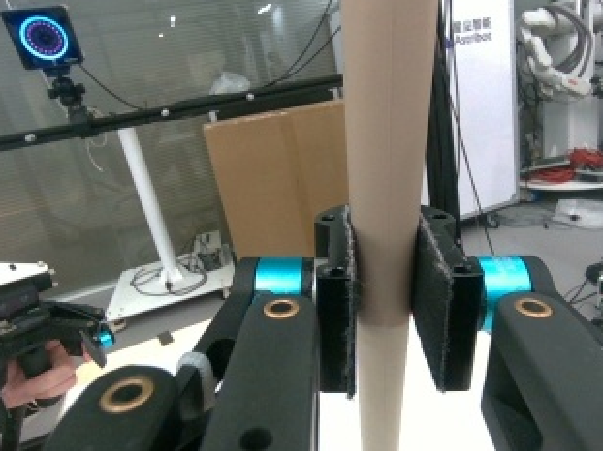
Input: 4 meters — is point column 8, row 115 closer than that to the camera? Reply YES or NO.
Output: YES.
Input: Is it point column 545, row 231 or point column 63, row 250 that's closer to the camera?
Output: Point column 545, row 231.
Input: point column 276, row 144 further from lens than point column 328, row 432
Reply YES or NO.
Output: YES.
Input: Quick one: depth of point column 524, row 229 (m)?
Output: 2.33 meters.
